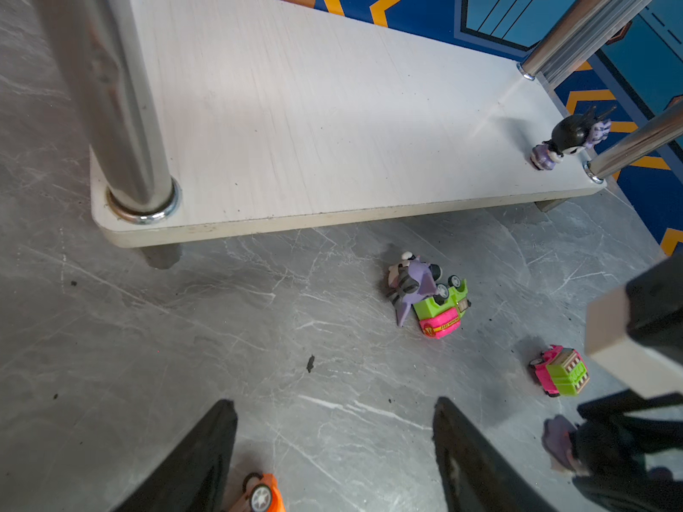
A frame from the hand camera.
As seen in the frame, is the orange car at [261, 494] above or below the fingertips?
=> The orange car at [261, 494] appears below the fingertips in the frame.
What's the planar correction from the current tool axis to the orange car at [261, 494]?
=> Move 3.5 centimeters left and 7.7 centimeters down.
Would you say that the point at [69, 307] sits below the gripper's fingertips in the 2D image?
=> No.
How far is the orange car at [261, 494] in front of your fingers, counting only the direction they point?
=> Around 1.5 centimeters forward.
